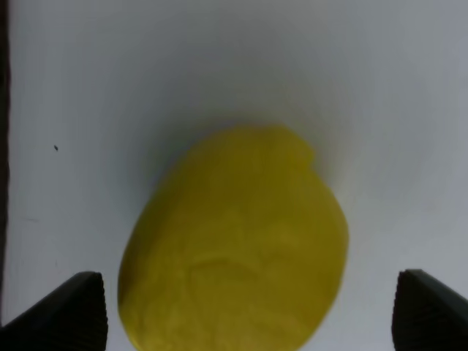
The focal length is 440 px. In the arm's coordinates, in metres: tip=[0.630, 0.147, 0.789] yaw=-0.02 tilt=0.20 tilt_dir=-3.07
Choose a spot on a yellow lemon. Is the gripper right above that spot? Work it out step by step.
Yellow lemon: at (234, 242)
Going straight down, the gripper lands at: (250, 286)
Error right in the picture ≈ -0.005 m
Error up in the picture ≈ 0.012 m
Picture right, in the arm's axes = (cos(yaw), sin(yaw)) = (cos(-0.02), sin(-0.02)) = (1.000, -0.020)
Picture up, in the arm's axes = (-sin(yaw), cos(yaw)) = (0.020, 1.000)
Move = error right × picture right + error up × picture up = -0.005 × (1.000, -0.020) + 0.012 × (0.020, 1.000) = (-0.005, 0.012) m
Goal = tip + move = (0.630, 0.147) + (-0.005, 0.012) = (0.625, 0.159) m
Distance to move = √((-0.005)² + 0.012²) = 0.013 m
Lined up (within 0.02 m)? 0.013 < 0.02, so yes
